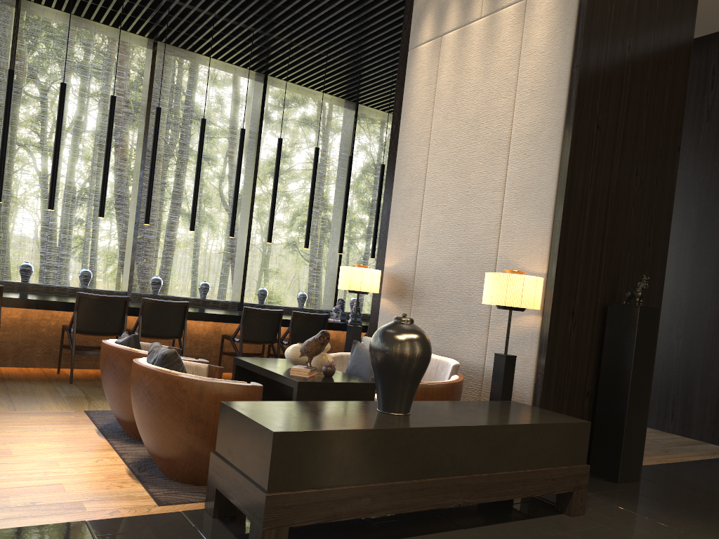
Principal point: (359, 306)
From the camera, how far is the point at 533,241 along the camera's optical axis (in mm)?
4331

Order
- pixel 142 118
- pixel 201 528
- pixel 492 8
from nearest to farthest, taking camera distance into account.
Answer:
pixel 201 528 < pixel 492 8 < pixel 142 118

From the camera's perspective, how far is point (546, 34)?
438cm

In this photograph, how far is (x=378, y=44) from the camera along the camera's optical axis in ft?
23.5

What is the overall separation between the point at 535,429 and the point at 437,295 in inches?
82.3

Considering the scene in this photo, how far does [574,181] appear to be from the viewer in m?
4.15

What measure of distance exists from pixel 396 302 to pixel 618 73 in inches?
99.0

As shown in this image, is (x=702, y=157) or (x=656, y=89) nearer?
(x=656, y=89)

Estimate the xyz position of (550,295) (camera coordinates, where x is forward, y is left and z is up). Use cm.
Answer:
(415, -127, 7)

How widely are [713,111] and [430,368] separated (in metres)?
4.31

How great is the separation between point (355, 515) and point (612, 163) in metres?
3.13

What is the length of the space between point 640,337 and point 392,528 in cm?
230

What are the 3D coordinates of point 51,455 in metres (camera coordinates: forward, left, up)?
(3.46, 1.71, -0.83)

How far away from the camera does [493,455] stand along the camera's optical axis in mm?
3047

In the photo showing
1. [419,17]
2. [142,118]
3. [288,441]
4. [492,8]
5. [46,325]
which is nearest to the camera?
[288,441]

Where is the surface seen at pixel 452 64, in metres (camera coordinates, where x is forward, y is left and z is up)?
(5.22, -0.78, 2.03)

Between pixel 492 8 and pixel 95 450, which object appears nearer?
pixel 95 450

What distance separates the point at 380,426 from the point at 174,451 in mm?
1144

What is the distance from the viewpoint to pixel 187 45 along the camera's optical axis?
783 centimetres

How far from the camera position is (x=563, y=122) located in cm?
420

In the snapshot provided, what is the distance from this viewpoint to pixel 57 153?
6.16 m

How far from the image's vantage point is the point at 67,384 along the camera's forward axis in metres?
5.54
